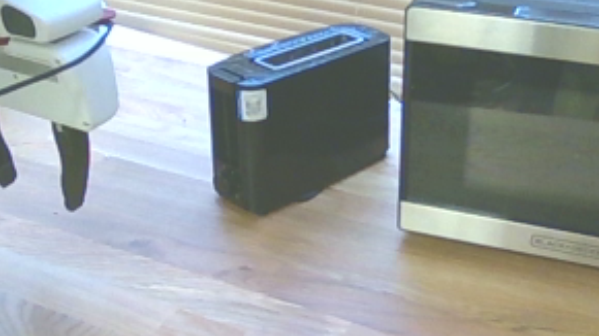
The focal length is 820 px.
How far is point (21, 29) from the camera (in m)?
0.616
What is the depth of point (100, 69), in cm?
64.5
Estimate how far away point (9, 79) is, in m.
0.673
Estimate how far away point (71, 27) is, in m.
0.620
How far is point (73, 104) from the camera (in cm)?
64.9
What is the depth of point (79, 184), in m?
0.724
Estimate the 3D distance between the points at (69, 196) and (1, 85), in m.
0.110
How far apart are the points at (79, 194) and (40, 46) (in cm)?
15.7
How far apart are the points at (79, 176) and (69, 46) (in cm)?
13.9
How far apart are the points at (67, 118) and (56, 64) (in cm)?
4.7
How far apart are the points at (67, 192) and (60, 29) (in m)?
0.167
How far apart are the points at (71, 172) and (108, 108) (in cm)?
8.3
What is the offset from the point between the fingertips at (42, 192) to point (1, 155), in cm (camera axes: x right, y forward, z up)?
-3.7, -0.3, 3.4
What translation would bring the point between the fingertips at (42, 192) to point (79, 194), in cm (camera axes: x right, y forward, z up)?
4.3, -2.6, -0.1
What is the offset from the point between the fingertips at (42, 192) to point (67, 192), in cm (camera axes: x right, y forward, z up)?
3.6, -3.7, 0.1
